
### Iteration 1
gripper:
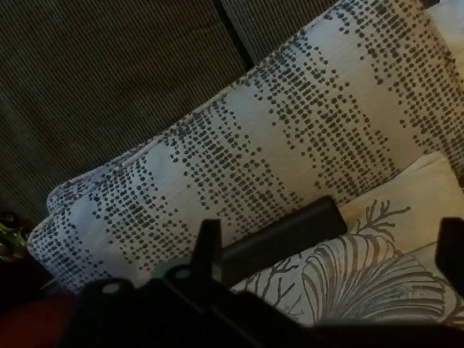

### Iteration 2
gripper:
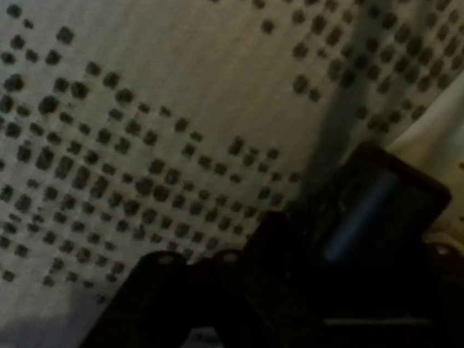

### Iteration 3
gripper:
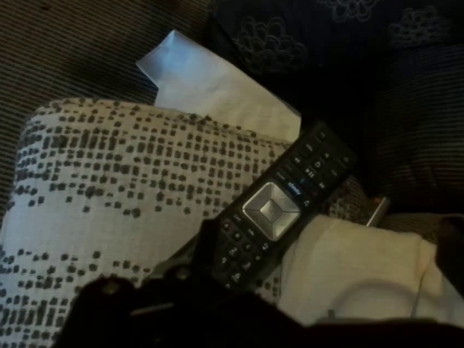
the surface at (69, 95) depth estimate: 42.1 cm
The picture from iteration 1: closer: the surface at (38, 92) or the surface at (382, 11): the surface at (382, 11)
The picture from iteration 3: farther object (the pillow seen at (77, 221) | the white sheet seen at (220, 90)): the white sheet
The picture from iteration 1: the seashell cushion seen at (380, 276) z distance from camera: 42.0 cm
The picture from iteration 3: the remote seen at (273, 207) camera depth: 28.0 cm
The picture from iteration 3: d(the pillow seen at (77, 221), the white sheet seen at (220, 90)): 24.5 cm
